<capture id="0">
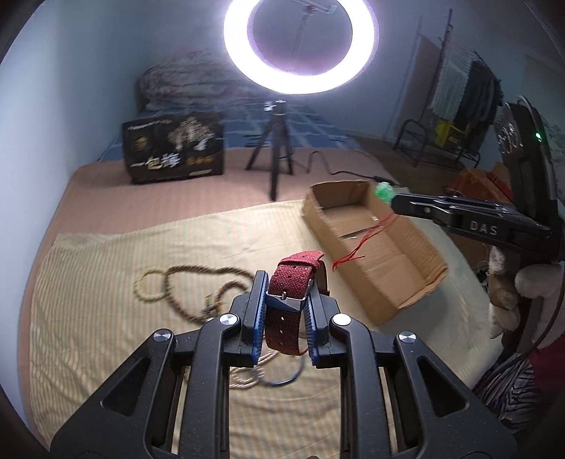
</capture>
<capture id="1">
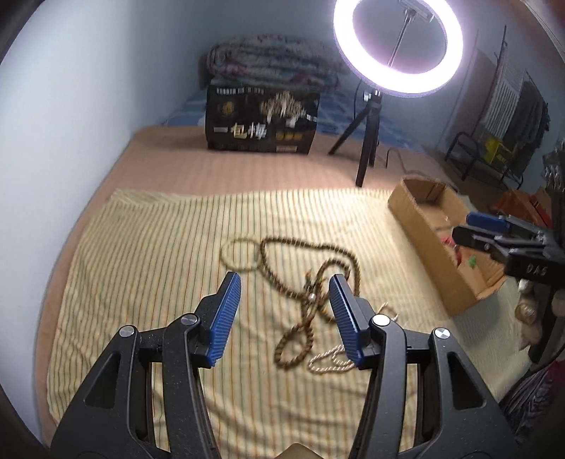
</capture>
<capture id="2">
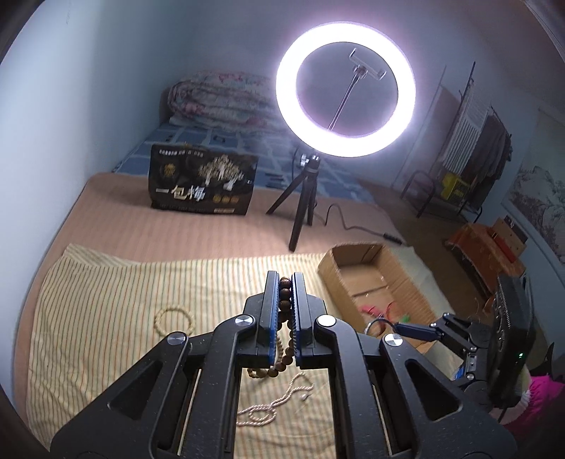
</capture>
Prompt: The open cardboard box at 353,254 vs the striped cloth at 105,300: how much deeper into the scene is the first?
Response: Approx. 215 mm

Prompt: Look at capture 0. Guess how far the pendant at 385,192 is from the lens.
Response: Approx. 187 mm

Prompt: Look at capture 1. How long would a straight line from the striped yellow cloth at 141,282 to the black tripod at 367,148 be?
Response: Approx. 454 mm

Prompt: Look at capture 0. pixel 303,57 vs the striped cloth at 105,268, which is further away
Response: Pixel 303,57

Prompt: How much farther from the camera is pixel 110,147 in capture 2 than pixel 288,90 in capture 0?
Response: 137 mm

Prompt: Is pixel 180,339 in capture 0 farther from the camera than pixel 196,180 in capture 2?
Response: No

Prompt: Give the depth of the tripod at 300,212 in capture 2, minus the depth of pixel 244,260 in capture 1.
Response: 188 mm

